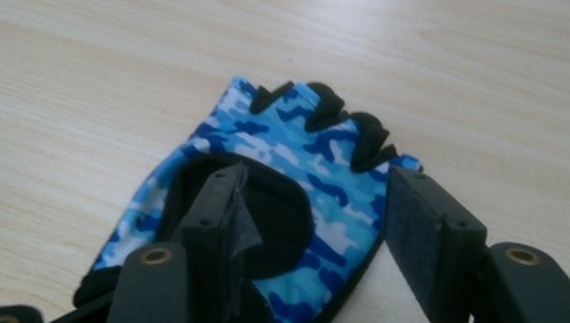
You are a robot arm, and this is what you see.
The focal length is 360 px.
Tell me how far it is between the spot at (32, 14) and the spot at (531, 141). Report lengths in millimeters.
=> The real-world distance between the spot at (32, 14) and the spot at (531, 141) is approximately 265 millimeters.
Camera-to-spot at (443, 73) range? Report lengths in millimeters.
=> The distance from the camera to the spot at (443, 73) comes out to 177 millimeters.
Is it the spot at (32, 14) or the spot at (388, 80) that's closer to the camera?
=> Between the spot at (388, 80) and the spot at (32, 14), the nearer to the camera turns out to be the spot at (388, 80).
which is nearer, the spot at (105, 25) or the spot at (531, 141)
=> Looking at the spot at (105, 25) and the spot at (531, 141), the camera sits closer to the spot at (531, 141).
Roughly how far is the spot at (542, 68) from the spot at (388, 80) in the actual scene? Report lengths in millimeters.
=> Measured in 3D, the distance from the spot at (542, 68) to the spot at (388, 80) is 78 millimeters.
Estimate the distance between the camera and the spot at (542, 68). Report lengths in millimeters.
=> Seen from the camera, the spot at (542, 68) lies at a depth of 178 millimeters.
